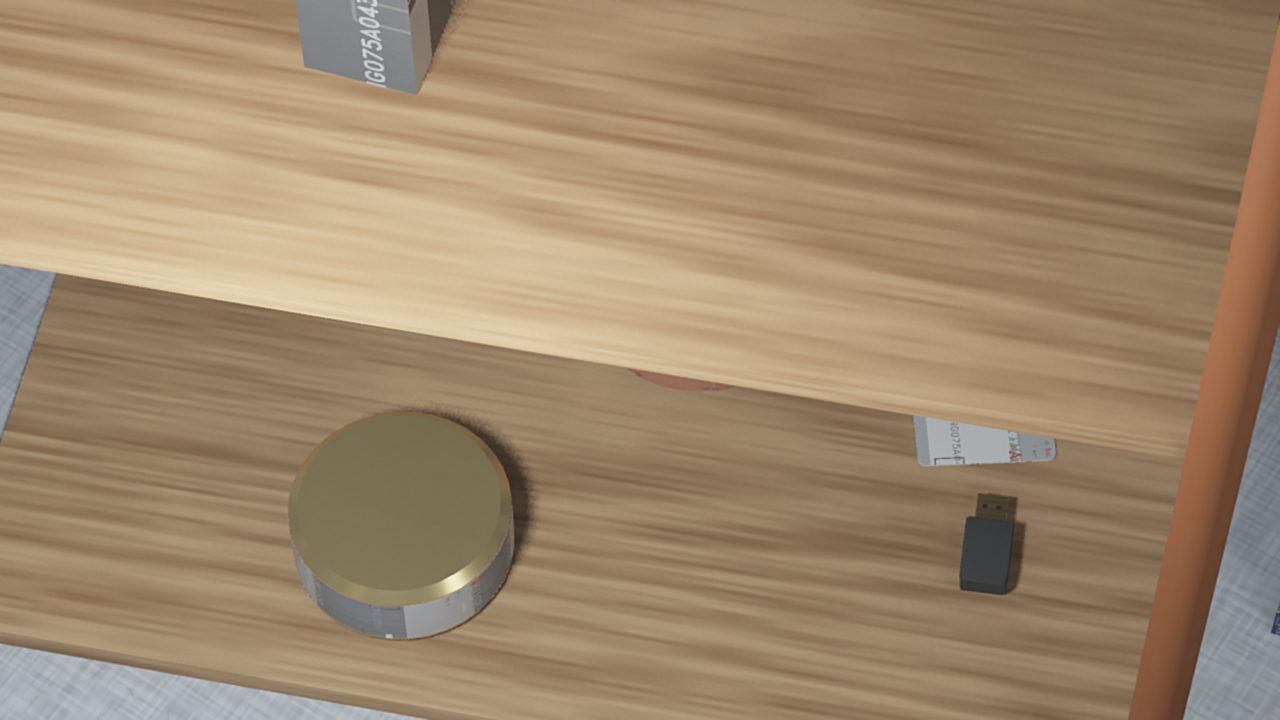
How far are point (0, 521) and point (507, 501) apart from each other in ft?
0.660

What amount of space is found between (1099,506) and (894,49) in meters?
0.290

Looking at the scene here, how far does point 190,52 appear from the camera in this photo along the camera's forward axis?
1.279 metres

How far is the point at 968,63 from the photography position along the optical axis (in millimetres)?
1274

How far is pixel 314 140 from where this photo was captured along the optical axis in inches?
49.58

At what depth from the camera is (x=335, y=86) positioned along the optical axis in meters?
1.271

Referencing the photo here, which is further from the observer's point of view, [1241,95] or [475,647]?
[475,647]

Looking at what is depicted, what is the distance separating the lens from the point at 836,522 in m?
1.498

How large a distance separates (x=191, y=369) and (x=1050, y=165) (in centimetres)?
42.8

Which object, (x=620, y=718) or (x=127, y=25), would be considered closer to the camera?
(x=127, y=25)

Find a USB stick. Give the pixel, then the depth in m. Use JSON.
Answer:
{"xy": [987, 547], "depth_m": 1.482}

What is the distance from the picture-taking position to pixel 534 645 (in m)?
1.470

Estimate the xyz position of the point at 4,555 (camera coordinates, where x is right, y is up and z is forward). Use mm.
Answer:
(-245, -75, 1493)

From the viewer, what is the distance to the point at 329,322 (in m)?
1.549

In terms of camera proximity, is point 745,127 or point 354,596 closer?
point 745,127

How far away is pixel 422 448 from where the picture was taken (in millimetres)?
1476

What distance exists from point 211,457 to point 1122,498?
356 millimetres

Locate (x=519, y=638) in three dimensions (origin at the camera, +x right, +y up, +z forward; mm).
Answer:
(-46, -106, 1472)
